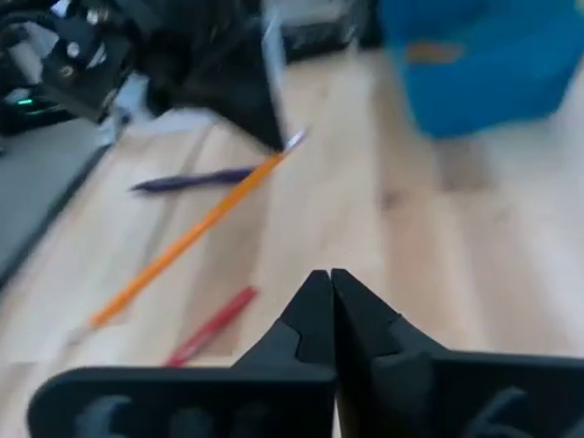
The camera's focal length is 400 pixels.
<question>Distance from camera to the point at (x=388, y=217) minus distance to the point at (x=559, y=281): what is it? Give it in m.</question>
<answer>0.069</answer>
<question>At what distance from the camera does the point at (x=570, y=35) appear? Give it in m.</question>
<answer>0.260</answer>
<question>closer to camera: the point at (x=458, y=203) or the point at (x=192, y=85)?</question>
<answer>point at (x=192, y=85)</answer>
